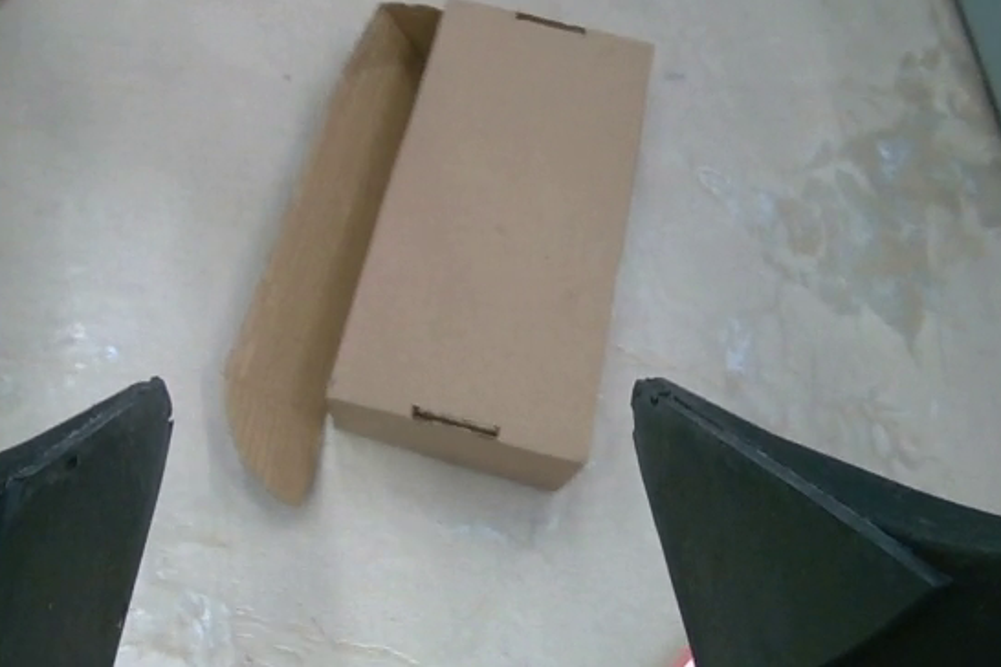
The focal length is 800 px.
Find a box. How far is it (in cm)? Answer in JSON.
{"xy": [433, 305], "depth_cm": 28.5}
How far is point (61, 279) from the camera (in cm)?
34.0
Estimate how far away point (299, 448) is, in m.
0.303
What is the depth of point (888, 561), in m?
0.071
